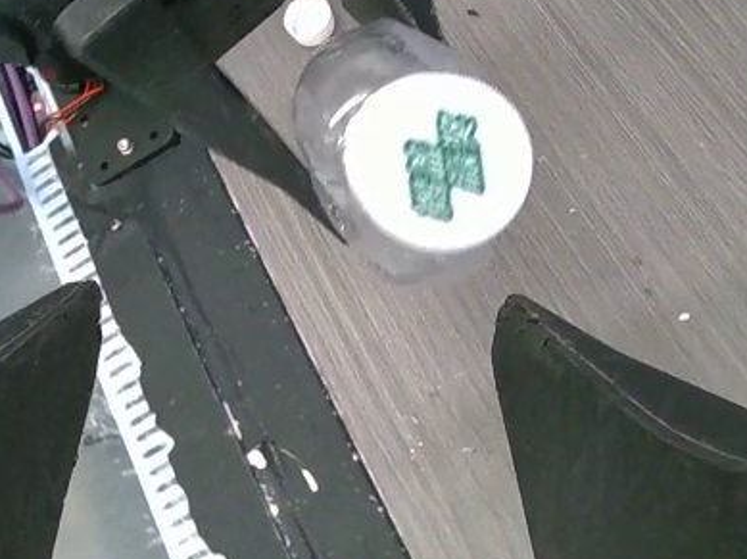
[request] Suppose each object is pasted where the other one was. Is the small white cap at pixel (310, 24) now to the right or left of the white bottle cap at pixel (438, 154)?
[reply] right
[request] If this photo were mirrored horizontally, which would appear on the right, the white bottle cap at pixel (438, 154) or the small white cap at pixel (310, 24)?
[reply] the small white cap
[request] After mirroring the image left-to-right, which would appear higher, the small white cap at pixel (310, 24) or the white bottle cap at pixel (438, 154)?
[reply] the small white cap
